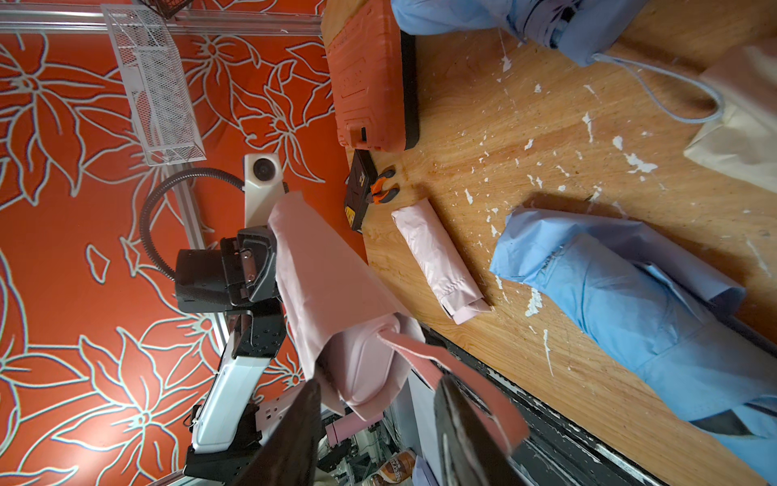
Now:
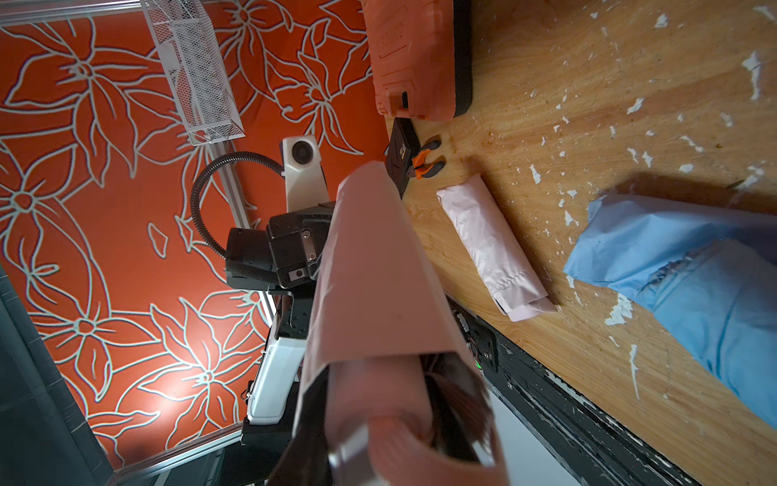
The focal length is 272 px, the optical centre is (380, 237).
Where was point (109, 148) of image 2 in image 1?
[49, 164]
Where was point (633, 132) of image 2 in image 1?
[529, 163]
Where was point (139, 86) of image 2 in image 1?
[92, 104]
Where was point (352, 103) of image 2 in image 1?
[315, 135]
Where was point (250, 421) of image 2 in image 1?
[195, 450]
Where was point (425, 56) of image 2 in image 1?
[380, 99]
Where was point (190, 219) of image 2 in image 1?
[137, 241]
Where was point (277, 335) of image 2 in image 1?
[234, 355]
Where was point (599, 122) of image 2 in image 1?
[508, 156]
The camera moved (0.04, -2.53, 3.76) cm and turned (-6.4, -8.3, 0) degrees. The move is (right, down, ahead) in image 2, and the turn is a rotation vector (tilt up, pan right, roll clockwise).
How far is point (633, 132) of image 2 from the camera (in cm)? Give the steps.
Match in image 1: (529, 163)
Lens distortion: small
Without the rotation = (529, 163) rotated by (6.4, 8.3, 0) degrees = (593, 120)
Parallax in x = 593 − 633 = -40 px
Pixels from centre = 593 − 380 = 213 px
Depth = (focal length × move right − pixels from centre × move ahead) ÷ parallax = (272 × 0.04 − 213 × 3.76) ÷ (-40) = (10.88 − 800.88) ÷ (-40) = -790 ÷ (-40) = 19.8 cm
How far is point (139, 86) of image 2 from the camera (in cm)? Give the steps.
Match in image 1: (92, 104)
Lens distortion: small, but non-square pixels can throw off triangulation
Estimated depth ≈ 62.0 cm
